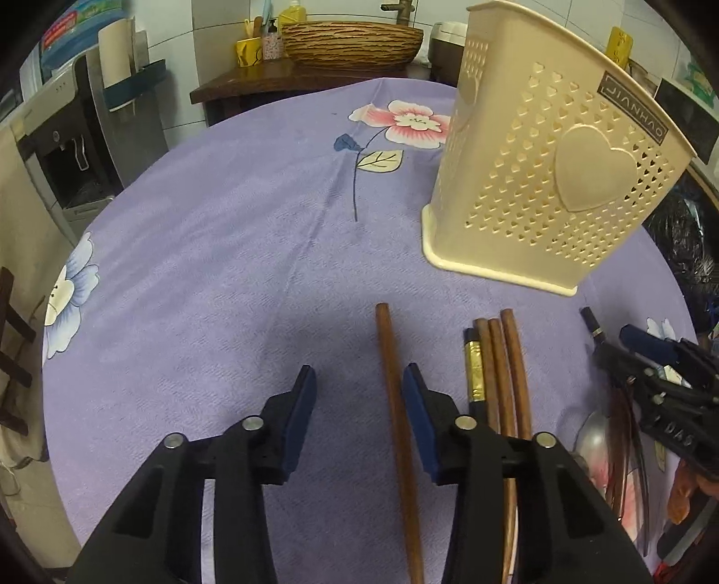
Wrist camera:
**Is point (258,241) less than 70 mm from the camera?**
No

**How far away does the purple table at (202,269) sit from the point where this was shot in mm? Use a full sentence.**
The camera depth at the purple table at (202,269) is 153 mm.

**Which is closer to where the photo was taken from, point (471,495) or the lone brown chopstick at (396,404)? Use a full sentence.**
Point (471,495) and the lone brown chopstick at (396,404) differ in depth, and the closer of them is point (471,495).

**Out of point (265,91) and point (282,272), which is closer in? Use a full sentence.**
For point (265,91) versus point (282,272), closer to the camera is point (282,272).

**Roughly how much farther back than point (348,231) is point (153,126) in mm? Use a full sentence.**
The offset in depth of point (153,126) relative to point (348,231) is 333 mm.

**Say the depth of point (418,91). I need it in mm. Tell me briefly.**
The range from the camera to point (418,91) is 349 mm.

